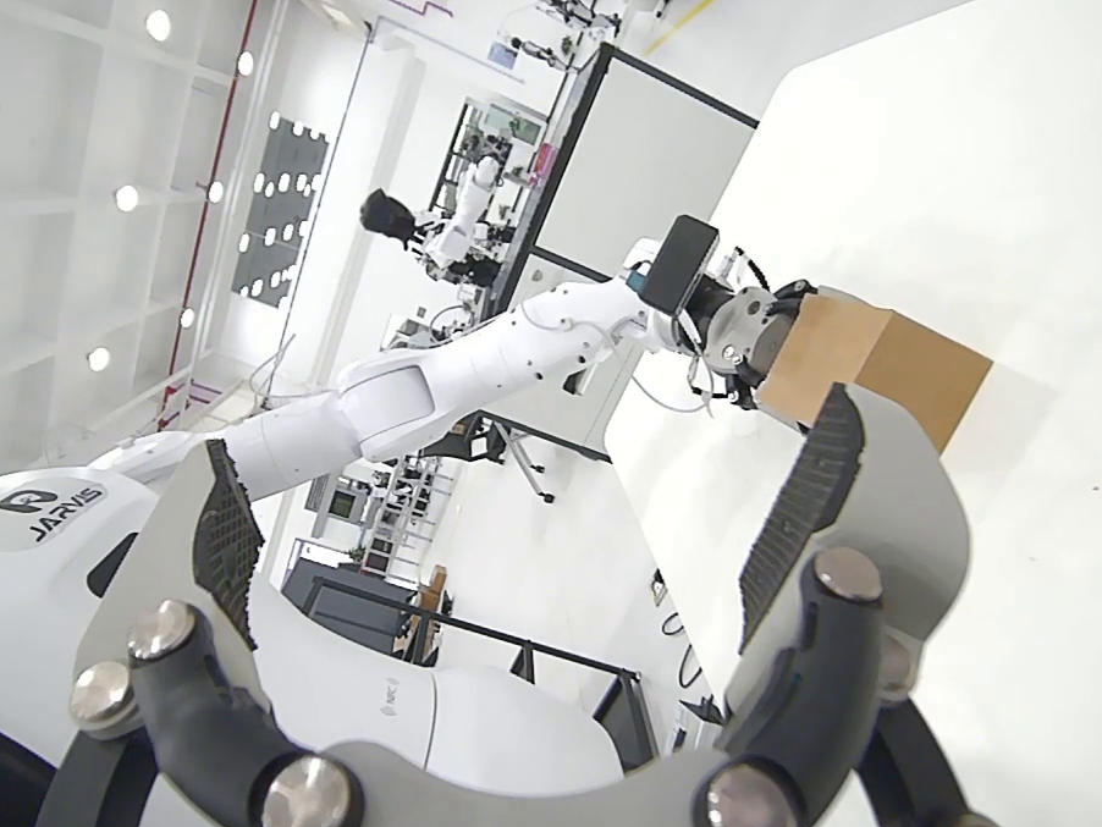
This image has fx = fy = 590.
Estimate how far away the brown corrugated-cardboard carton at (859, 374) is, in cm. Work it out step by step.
Actual span ≈ 11.6 cm
Edge pixels: (787, 339), (958, 423)
Span in the image = √((958 - 787)² + (423 - 339)²) = 191 px
Distance = focal length × actual span / span in the image = 590 × 11.6 / 191 = 35.8 cm
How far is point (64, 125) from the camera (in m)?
3.954
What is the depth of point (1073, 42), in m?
0.351
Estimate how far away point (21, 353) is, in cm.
425.7
